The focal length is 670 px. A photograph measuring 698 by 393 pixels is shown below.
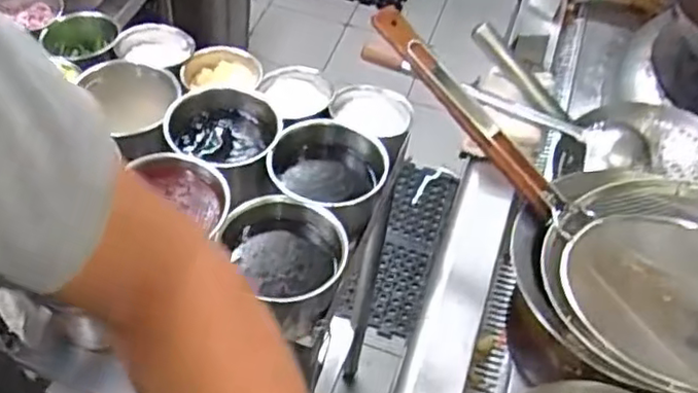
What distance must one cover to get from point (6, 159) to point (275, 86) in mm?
776

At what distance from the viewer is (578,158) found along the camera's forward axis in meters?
0.992

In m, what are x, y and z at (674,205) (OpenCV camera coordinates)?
(0.381, 0.012, 0.822)

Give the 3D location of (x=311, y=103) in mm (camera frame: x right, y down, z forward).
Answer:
(-58, -140, 1019)

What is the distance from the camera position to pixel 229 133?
94.1cm

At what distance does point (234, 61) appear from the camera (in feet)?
3.386

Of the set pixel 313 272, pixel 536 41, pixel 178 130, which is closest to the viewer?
pixel 313 272

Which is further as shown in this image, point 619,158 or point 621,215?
point 619,158

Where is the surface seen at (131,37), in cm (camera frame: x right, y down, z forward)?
(-33.9, -24.6, 103.1)

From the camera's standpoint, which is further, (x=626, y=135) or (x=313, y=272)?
(x=626, y=135)

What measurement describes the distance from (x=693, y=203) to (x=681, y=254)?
0.272 ft

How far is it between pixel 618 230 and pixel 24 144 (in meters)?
0.689

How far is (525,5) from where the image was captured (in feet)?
3.914

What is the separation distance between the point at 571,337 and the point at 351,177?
1.190 ft

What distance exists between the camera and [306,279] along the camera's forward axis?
31.14 inches

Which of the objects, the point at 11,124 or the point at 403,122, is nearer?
the point at 11,124

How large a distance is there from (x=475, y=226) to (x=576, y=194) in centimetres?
19.6

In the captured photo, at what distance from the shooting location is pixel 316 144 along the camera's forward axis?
0.914 meters

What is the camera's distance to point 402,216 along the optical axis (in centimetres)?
179.6

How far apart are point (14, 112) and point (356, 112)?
765 millimetres

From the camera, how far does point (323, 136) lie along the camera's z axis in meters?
0.904

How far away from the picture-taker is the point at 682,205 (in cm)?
82.1

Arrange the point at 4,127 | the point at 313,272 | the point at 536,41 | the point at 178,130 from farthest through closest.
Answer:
the point at 536,41 → the point at 178,130 → the point at 313,272 → the point at 4,127
